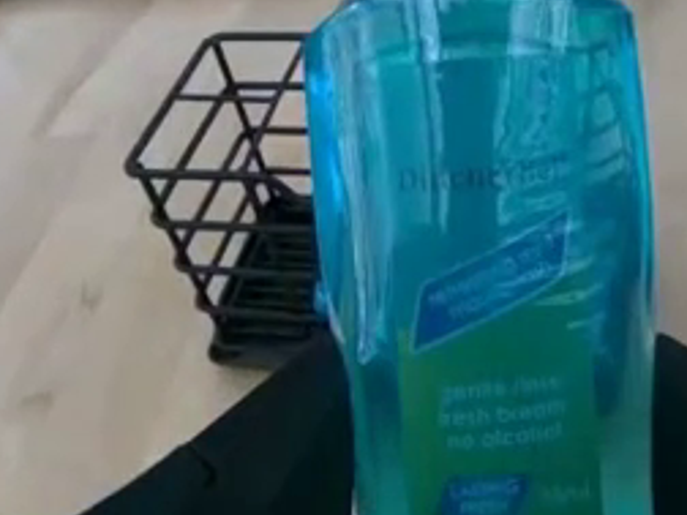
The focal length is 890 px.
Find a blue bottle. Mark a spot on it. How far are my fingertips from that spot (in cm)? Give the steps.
Where the fingertips would meet: pixel (487, 365), depth ≈ 11.0 cm
Blue bottle: pixel (472, 64), depth ≈ 8.6 cm
Ahead = object depth − fingertip depth = 8.6 − 11.0 = -2.4 cm
Right of the fingertips ≈ -0.4 cm
Down from the fingertips ≈ -3.3 cm
Straight-line distance = √(ahead² + right² + down²) = √((-2.4)² + (-0.4)² + (-3.3)²) = 4.1 cm
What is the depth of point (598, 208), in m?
0.087
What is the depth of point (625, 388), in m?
0.090
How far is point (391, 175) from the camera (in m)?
0.088
